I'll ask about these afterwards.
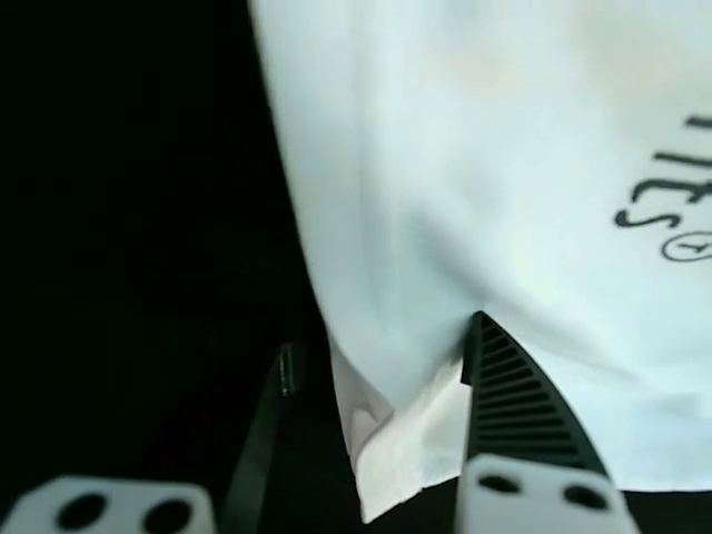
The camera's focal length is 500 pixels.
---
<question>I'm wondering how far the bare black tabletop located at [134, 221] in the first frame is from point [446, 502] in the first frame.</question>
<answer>It's about 5.8 inches.</answer>
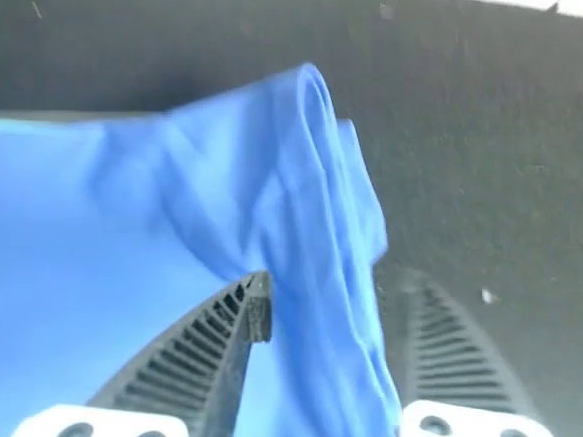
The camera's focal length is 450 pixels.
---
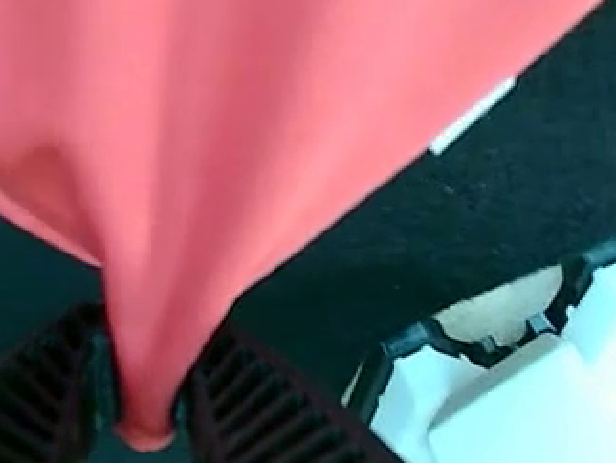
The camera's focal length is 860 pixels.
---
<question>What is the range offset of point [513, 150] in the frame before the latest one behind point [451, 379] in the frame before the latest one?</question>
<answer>Estimated 8.6 inches.</answer>
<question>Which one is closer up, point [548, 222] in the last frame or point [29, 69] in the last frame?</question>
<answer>Point [29, 69] in the last frame is closest.</answer>
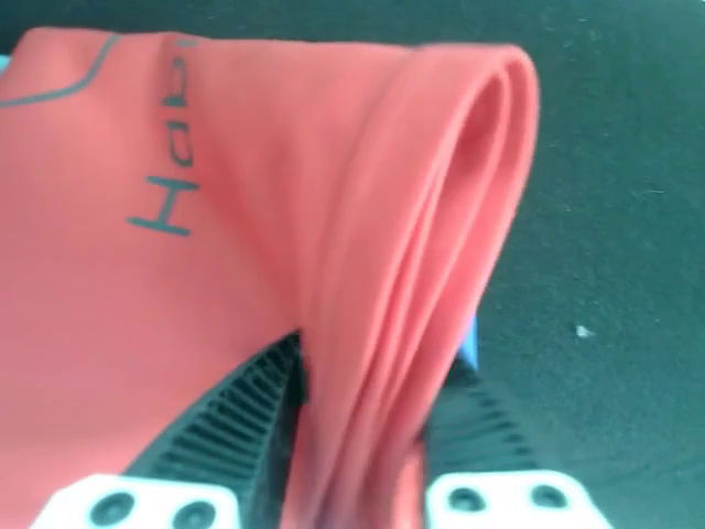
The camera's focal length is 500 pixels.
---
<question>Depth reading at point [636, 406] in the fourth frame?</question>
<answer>Estimated at 10.8 inches.</answer>
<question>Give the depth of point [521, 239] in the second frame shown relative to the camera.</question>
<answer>It's roughly 11.6 inches from the lens.</answer>
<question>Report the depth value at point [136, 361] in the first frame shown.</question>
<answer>5.4 inches or so.</answer>
